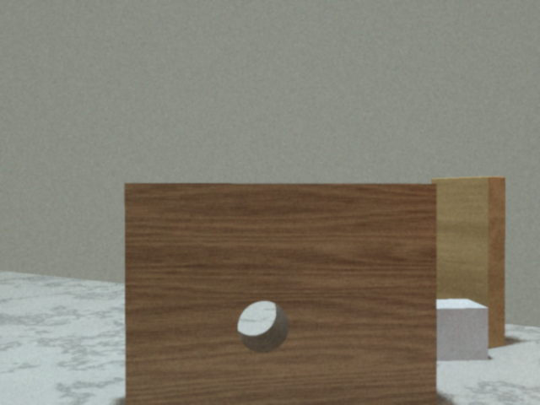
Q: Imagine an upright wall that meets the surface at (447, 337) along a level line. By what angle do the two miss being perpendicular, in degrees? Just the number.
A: 90
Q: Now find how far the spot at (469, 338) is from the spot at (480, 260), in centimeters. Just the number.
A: 7.2
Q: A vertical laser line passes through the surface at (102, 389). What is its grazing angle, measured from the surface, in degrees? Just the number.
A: 90
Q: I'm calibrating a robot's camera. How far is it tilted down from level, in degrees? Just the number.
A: 1
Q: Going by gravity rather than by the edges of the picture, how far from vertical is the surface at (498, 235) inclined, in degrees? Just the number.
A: 0
